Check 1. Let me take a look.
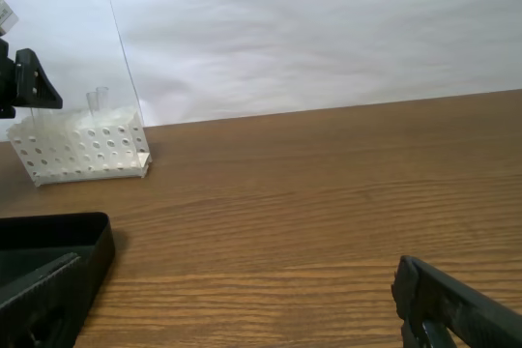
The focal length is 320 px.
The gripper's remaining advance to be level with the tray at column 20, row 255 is 19.4 cm.
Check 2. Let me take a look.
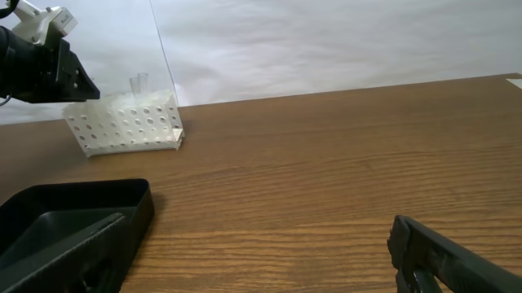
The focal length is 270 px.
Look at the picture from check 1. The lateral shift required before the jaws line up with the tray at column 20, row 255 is 25.4 cm left.
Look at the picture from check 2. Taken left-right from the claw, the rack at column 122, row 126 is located 24.2 cm left.
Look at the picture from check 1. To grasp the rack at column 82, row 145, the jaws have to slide left.
